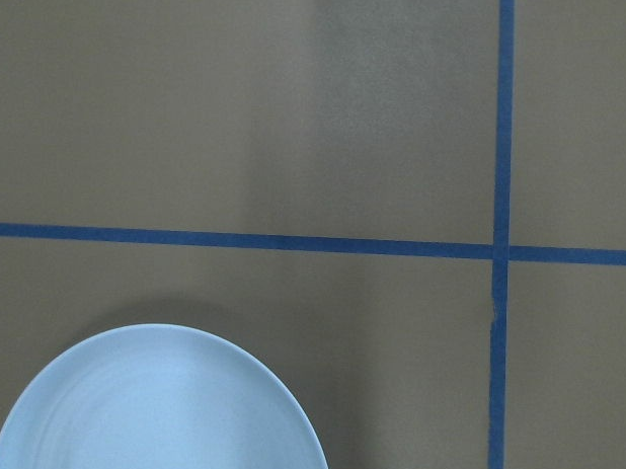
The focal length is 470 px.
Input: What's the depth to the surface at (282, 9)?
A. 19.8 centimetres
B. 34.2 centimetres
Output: B
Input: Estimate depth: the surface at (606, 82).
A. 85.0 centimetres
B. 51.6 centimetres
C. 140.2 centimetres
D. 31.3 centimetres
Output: D
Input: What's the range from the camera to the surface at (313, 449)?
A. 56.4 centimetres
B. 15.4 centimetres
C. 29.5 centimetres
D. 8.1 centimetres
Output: C
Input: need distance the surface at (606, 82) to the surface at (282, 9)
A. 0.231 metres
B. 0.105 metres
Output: A
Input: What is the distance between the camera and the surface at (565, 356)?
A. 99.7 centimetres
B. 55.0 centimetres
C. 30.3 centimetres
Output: C
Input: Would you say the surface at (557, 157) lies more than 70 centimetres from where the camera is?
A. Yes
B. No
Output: B
